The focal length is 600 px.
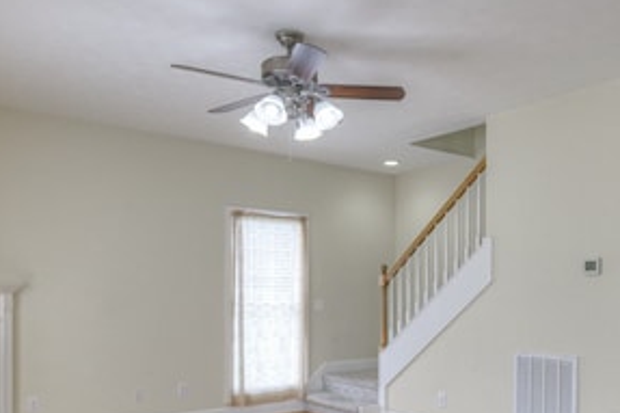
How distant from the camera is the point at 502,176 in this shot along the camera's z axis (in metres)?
5.02

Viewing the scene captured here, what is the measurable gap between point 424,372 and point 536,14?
3.50 m

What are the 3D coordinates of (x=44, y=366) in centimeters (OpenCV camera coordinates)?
(-225, 142, 556)

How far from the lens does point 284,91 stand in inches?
143

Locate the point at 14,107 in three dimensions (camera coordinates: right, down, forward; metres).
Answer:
(-2.38, -0.76, 5.72)

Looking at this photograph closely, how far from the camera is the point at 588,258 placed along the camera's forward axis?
420 centimetres

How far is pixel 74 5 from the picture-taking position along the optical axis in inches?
143

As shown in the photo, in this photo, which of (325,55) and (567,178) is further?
(567,178)

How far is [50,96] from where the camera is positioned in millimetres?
5321

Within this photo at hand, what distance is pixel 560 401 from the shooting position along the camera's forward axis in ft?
13.8

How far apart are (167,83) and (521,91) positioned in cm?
261

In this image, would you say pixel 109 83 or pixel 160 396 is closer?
pixel 109 83

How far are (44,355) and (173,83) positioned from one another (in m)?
2.67

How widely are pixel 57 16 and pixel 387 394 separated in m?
4.24

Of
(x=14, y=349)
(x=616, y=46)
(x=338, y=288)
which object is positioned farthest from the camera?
(x=338, y=288)

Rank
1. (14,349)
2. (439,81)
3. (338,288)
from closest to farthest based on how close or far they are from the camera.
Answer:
(439,81), (14,349), (338,288)

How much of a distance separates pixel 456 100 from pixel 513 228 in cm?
113

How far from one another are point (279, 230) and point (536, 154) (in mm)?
3148

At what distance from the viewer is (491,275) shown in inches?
196

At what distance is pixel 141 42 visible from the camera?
4053mm

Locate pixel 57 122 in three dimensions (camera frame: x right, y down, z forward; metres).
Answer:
(-2.14, -0.68, 5.95)

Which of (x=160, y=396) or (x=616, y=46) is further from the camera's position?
(x=160, y=396)

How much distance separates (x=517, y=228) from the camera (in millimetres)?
4816
